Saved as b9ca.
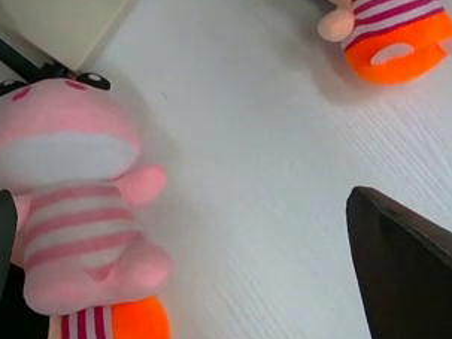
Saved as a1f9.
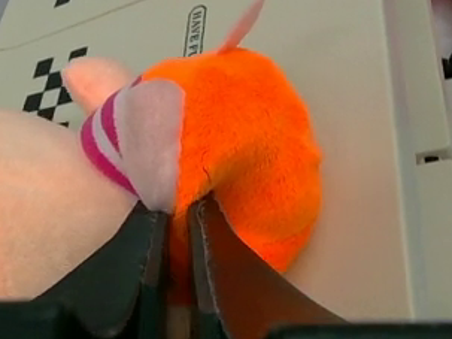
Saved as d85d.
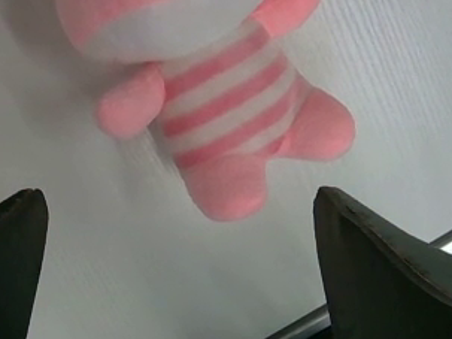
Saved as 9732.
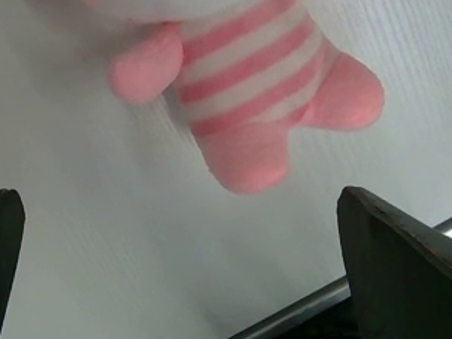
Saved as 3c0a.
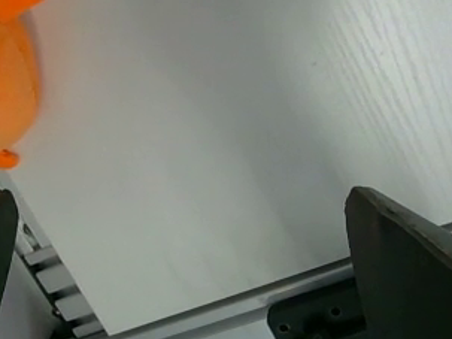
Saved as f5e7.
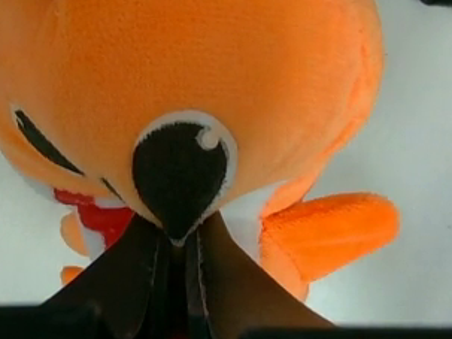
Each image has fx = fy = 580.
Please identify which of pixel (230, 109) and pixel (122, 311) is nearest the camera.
Pixel (122, 311)

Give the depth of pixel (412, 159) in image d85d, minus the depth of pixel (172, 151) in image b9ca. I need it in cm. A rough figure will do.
-9 cm

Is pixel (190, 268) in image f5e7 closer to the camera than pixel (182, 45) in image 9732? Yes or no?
Yes

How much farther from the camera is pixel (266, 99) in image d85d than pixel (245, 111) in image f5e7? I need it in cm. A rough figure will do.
19 cm

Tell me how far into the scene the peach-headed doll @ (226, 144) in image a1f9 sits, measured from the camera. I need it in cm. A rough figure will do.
About 14 cm

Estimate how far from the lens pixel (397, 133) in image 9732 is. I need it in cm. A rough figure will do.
About 37 cm

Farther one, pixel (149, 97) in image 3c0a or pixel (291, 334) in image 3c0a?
Pixel (291, 334) in image 3c0a

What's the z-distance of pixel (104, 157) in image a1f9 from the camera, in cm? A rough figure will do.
About 15 cm

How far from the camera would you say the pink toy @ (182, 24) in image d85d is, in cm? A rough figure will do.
About 26 cm

